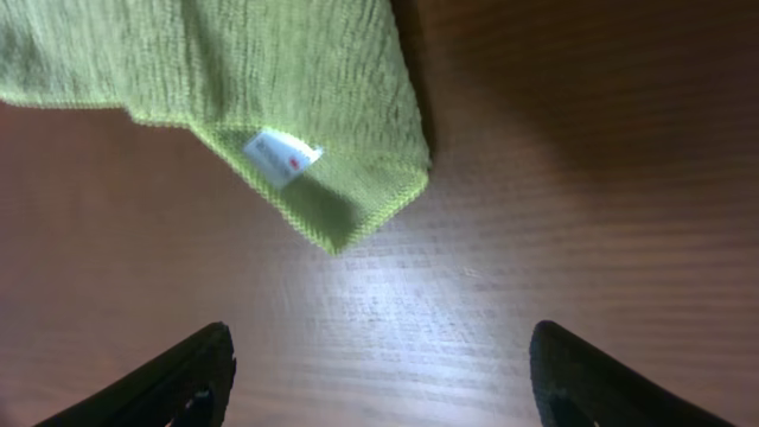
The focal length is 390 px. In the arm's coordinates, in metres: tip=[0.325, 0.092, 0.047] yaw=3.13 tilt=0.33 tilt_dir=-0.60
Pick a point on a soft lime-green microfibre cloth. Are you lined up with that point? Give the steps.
Soft lime-green microfibre cloth: at (228, 69)
Going straight down, the gripper lands at: (417, 268)
Offset right in the picture ≈ -0.064 m
Offset up in the picture ≈ 0.072 m
Picture right, in the arm's axes = (cos(yaw), sin(yaw)) = (cos(3.13), sin(3.13)) = (-1.000, 0.012)
Picture up, in the arm's axes = (-sin(yaw), cos(yaw)) = (-0.012, -1.000)
Move = offset right × picture right + offset up × picture up = -0.064 × (-1.000, 0.012) + 0.072 × (-0.012, -1.000) = (0.063, -0.073) m
Goal = tip + move = (0.325, 0.092) + (0.063, -0.073) = (0.388, 0.019) m
Distance to move = √(0.063² + (-0.073)²) = 0.096 m
Lined up (within 0.02 m)? 0.096 ≥ 0.02, so no
